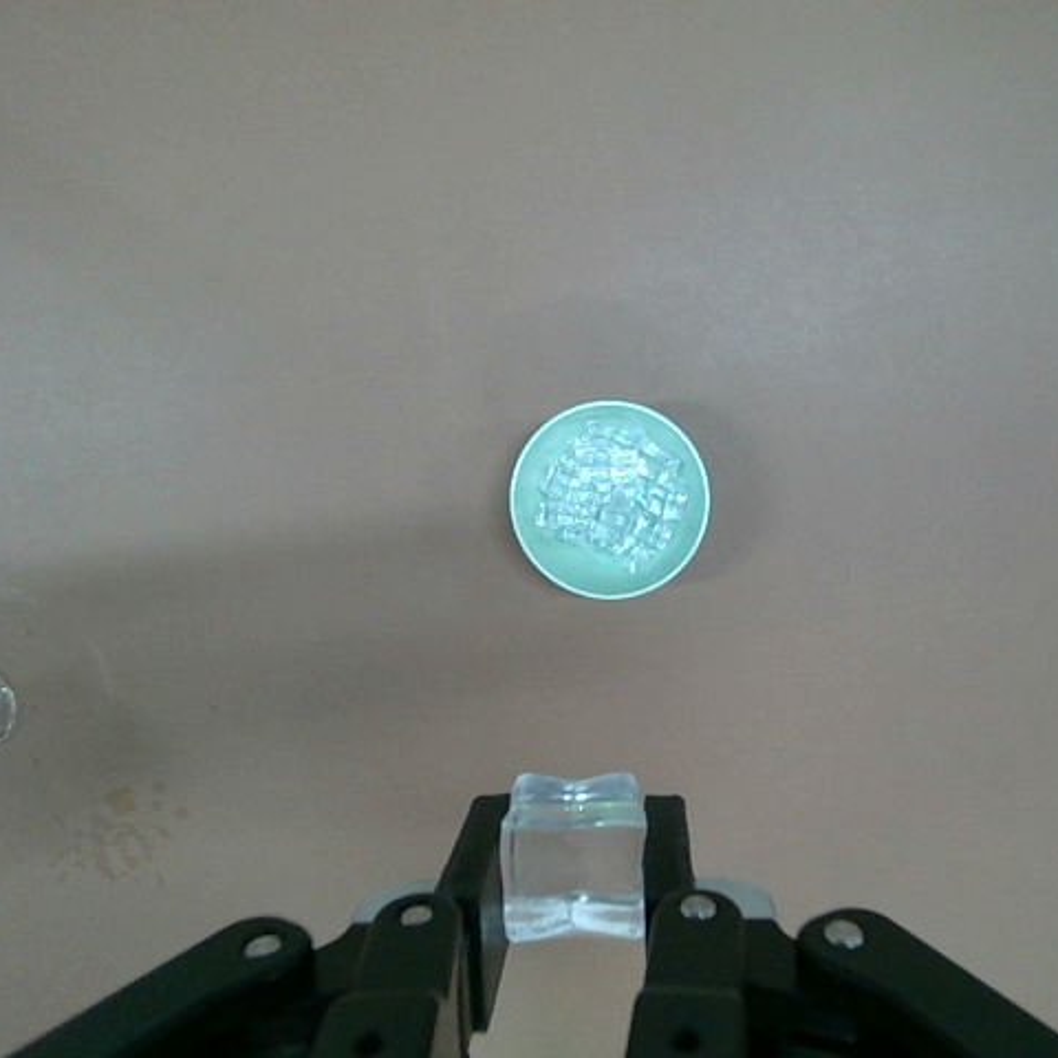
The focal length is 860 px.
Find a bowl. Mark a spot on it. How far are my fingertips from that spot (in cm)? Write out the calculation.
Where the fingertips would meet: pixel (576, 843), depth ≈ 16.4 cm
Bowl: pixel (576, 567), depth ≈ 59.9 cm
Forward = object depth - fingertip depth = 59.9 - 16.4 = 43.5 cm
Right of the fingertips ≈ -2.9 cm
Down from the fingertips ≈ -3.5 cm
Total distance = √(forward² + right² + down²) = √(43.5² + (-2.9)² + (-3.5)²) = 43.7 cm
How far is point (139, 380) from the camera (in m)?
0.614
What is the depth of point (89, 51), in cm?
57.7
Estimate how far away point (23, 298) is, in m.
0.605
